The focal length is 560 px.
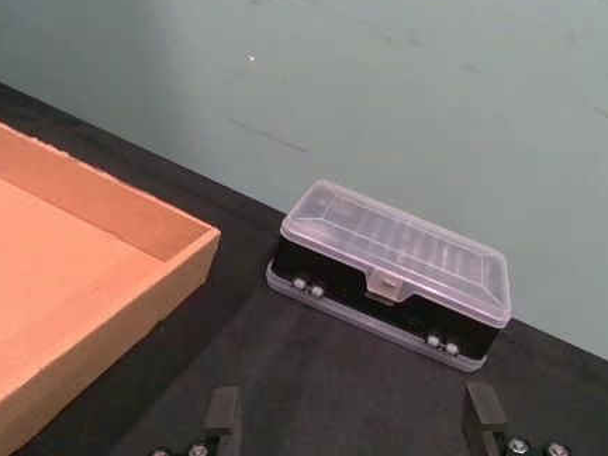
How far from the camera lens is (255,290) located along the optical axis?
0.37m

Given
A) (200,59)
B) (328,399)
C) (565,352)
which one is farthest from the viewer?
(200,59)

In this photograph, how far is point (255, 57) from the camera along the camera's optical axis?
2.342 ft

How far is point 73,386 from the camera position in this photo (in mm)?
252

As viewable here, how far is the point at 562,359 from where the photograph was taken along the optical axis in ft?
1.38

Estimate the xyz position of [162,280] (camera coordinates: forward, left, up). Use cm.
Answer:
(29.2, 7.4, -2.7)

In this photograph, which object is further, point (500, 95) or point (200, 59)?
point (200, 59)

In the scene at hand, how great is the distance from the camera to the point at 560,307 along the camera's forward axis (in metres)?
0.70

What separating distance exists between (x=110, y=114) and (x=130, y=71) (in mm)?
80

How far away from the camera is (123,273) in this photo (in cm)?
34.4

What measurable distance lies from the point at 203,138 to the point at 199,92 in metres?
0.07

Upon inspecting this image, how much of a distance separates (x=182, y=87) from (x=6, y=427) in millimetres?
622

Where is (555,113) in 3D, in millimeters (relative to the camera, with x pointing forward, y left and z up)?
(612, -282, 129)

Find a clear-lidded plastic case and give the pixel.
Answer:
(394, 270)

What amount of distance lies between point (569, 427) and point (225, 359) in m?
0.23

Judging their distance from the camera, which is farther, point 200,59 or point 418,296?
point 200,59

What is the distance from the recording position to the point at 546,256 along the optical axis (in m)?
0.68

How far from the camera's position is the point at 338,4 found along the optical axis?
65.2 centimetres
